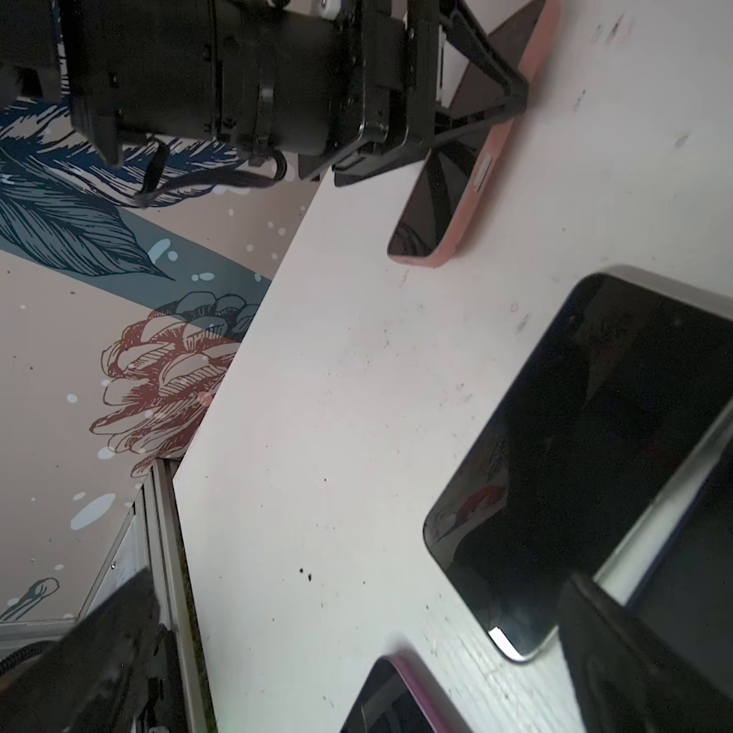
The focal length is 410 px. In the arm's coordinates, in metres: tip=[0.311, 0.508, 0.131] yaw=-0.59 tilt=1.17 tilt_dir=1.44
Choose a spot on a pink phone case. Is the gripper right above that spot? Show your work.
Pink phone case: at (542, 39)
Going straight down, the gripper lands at: (565, 595)
Error right in the image ≈ 0.063 m, after correcting for the viewing angle (in raw pixels, the point is left of the landing spot)
Error up in the image ≈ 0.254 m
Image right, in the arm's axes = (cos(yaw), sin(yaw)) = (cos(-0.59), sin(-0.59)) = (0.831, -0.556)
Image up, in the arm's axes = (-sin(yaw), cos(yaw)) = (0.556, 0.831)
Move = error right · image right + error up · image up = 0.063 · (0.831, -0.556) + 0.254 · (0.556, 0.831) = (0.194, 0.176) m
Goal = tip + move = (0.311, 0.508) + (0.194, 0.176) = (0.505, 0.684) m
Distance to move = √(0.194² + 0.176²) = 0.262 m
Lined up (within 0.02 m)? 0.262 ≥ 0.02, so no
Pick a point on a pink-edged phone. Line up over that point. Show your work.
Pink-edged phone: at (456, 169)
Going straight down, the gripper lands at: (565, 595)
Error right in the image ≈ -0.002 m
Error up in the image ≈ 0.217 m
Image right, in the arm's axes = (cos(yaw), sin(yaw)) = (cos(-0.59), sin(-0.59)) = (0.831, -0.556)
Image up, in the arm's axes = (-sin(yaw), cos(yaw)) = (0.556, 0.831)
Move = error right · image right + error up · image up = -0.002 · (0.831, -0.556) + 0.217 · (0.556, 0.831) = (0.119, 0.181) m
Goal = tip + move = (0.311, 0.508) + (0.119, 0.181) = (0.430, 0.689) m
Distance to move = √(0.119² + 0.181²) = 0.217 m
Lined up before the move (within 0.02 m)? 0.217 ≥ 0.02, so no
